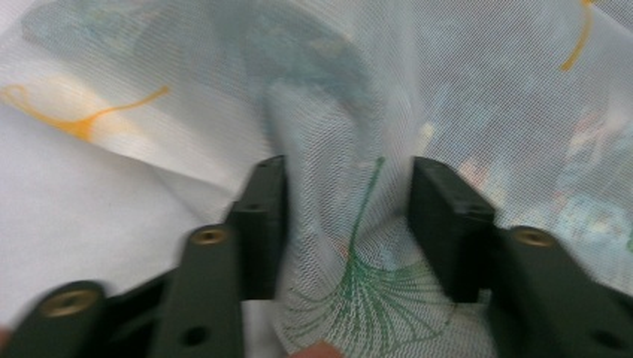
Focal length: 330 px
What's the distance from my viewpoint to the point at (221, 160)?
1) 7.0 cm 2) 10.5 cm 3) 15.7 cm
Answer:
2)
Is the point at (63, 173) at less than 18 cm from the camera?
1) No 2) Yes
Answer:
2)
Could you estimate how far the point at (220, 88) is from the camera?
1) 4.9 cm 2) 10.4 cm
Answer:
2)
